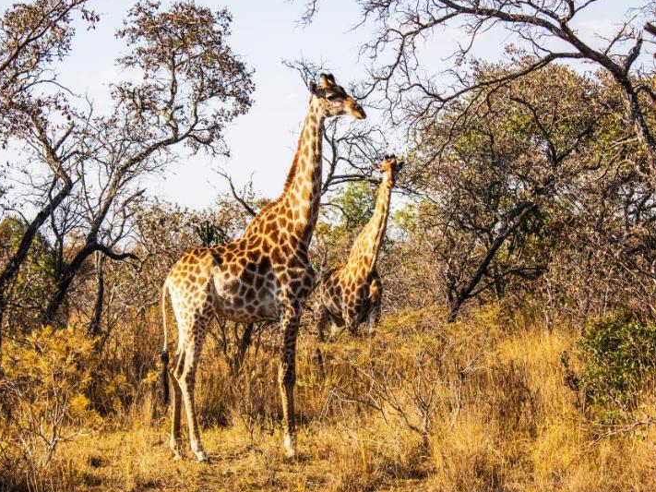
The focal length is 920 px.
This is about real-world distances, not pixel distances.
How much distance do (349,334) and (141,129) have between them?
4659mm

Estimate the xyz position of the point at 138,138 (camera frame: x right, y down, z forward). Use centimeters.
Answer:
(-267, -153, 1298)

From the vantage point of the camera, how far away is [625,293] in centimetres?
1063

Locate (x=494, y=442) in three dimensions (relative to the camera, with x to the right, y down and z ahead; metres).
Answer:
(1.54, 1.81, 8.47)

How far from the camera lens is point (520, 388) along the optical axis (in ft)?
31.0

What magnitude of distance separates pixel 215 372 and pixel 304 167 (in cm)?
325

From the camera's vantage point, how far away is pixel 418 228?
51.6 ft

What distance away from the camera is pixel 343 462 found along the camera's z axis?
8.17m

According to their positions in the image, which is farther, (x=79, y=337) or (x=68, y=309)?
(x=68, y=309)

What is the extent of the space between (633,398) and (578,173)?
5554mm

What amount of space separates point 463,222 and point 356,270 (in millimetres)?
4545

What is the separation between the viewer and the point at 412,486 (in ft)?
26.2

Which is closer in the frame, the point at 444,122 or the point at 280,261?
the point at 280,261

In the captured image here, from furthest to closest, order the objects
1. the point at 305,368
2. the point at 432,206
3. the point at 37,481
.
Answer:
the point at 432,206, the point at 305,368, the point at 37,481

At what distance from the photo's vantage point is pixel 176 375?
965 cm

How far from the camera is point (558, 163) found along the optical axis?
14.2 m

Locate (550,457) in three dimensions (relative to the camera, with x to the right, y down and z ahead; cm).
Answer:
(194, 184, 800)

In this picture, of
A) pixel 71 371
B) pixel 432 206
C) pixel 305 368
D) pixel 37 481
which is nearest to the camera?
pixel 37 481

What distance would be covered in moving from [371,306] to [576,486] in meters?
3.67

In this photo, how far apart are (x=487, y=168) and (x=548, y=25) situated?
6.04 metres

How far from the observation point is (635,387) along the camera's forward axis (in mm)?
8405

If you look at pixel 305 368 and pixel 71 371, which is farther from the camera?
pixel 305 368

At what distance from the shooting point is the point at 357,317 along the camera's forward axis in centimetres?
1041
